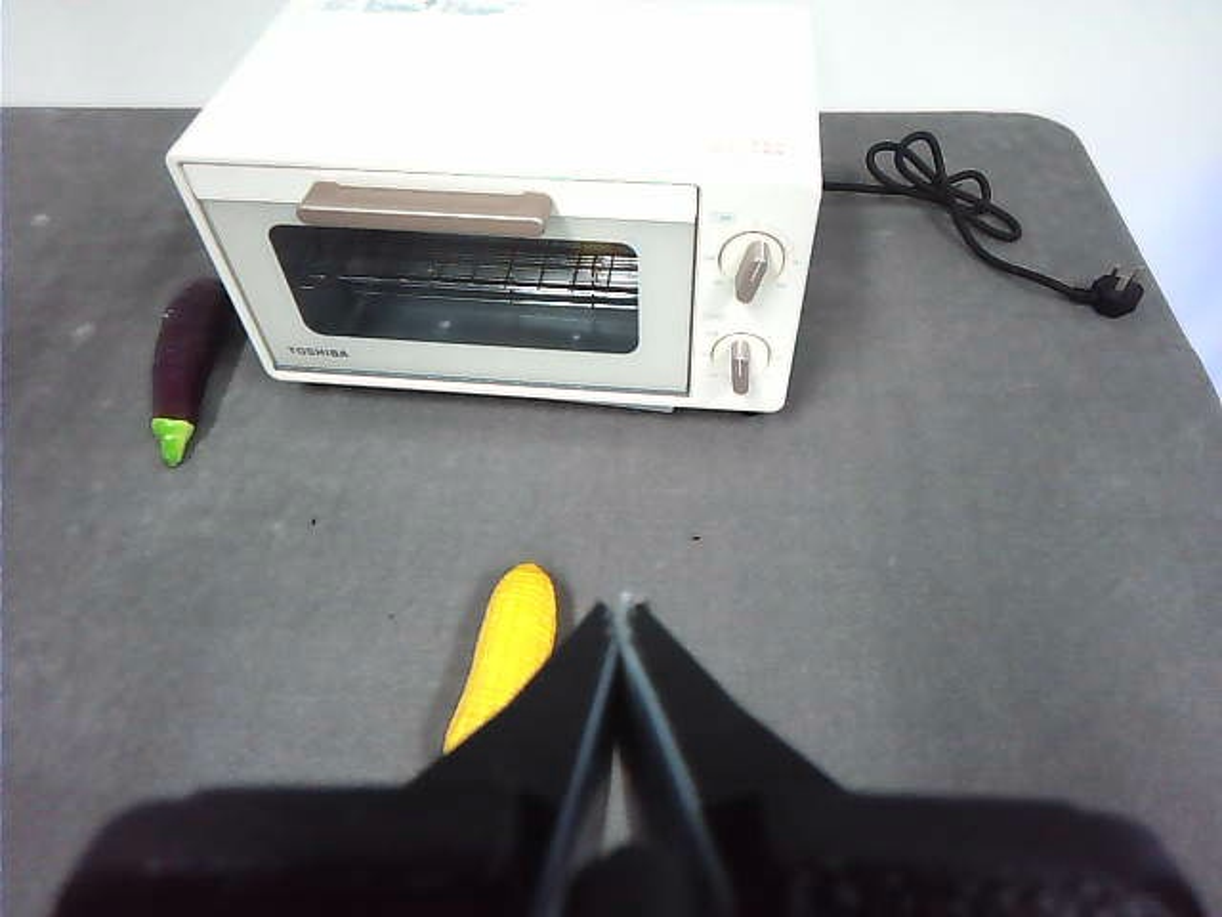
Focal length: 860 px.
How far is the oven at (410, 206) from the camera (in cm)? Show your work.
Actual size: about 35.5 cm
Edge pixels: (188, 206), (816, 206)
Size in the image = 816 - 188 = 628 px
Distance = focal length * actual size / size in the image = 860 * 35.5 / 628 = 48.6 cm
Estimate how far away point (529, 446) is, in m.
0.601
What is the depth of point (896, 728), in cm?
46.9
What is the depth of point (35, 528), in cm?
55.5
